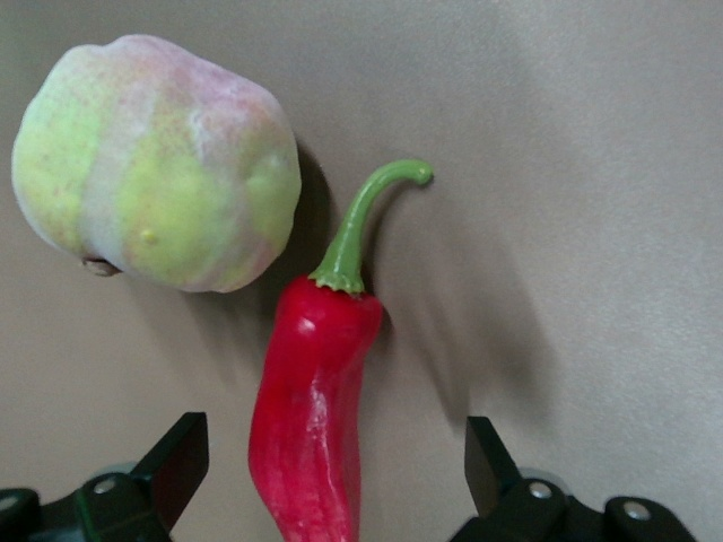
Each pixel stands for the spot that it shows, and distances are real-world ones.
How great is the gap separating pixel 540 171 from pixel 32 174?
0.14 meters

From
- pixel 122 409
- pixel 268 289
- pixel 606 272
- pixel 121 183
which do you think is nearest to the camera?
pixel 121 183

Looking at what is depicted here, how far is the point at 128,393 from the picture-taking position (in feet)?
0.67

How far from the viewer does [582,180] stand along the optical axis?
0.13 metres

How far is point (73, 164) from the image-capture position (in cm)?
10.4

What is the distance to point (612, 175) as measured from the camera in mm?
130

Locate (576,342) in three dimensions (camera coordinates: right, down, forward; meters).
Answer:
(0.068, 0.022, 0.140)

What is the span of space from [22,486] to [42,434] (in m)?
0.04

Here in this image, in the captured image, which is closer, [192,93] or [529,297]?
[192,93]

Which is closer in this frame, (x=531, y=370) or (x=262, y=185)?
(x=262, y=185)

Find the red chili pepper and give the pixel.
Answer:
(312,422)

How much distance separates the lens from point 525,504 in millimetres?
100

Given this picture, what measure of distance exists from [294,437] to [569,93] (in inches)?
5.22

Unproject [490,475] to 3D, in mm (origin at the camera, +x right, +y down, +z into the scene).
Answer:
(35, 55, 120)

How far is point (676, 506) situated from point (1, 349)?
0.990ft

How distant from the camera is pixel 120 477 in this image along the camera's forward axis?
0.11m

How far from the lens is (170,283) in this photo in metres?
0.12

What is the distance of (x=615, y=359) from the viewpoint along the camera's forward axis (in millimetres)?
138
